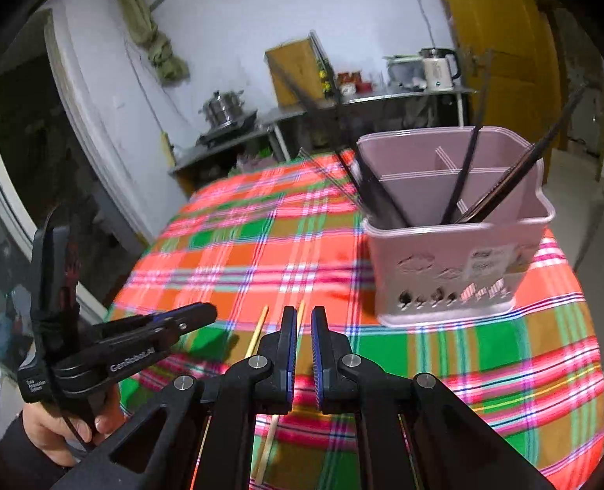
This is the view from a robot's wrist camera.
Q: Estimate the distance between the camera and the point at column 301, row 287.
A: Around 26.8 cm
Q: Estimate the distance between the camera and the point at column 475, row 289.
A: Around 15.2 cm
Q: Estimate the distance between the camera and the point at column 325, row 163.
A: Around 51.5 cm
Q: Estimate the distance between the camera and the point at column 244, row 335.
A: Around 24.1 cm
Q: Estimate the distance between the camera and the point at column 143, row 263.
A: Around 43.6 cm
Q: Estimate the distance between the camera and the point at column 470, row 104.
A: Around 93.0 cm
